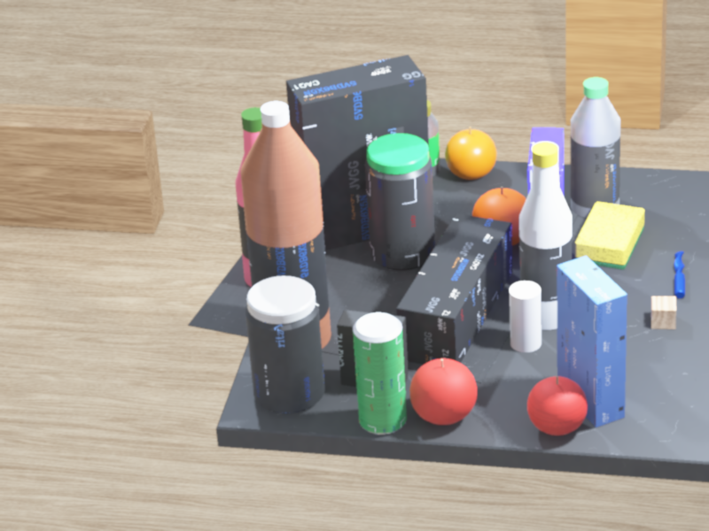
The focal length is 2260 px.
What distance is point (32, 141) from the camera at?
1: 4.1 meters
2: 6.5 meters
1: 4.1 meters
Quick sanity check: the jar at pixel (400, 201) more than 5 meters out from the camera?
1: No
2: Yes
1: No
How far into the scene is the box at pixel (456, 288), counting from the camera?
1: 1.4 meters
2: 2.6 meters
3: 4.7 meters
2: 2.6 meters
Quick one: depth of the bottle at pixel (595, 150)?
1: 2.8 meters
2: 5.5 meters
1: 2.8 meters
